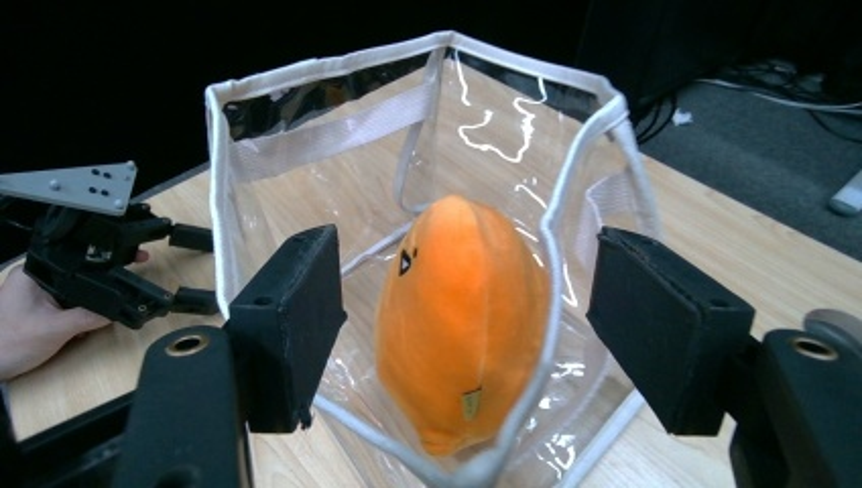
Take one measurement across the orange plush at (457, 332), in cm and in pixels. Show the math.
Actual size: about 13.9 cm
Endpoints: (422, 445), (495, 210)
Apparent size = sqrt((495 - 422)^2 + (445 - 210)^2) = 246 px
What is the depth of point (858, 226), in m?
1.170
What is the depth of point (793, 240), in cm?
38.7
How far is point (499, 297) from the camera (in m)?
0.223
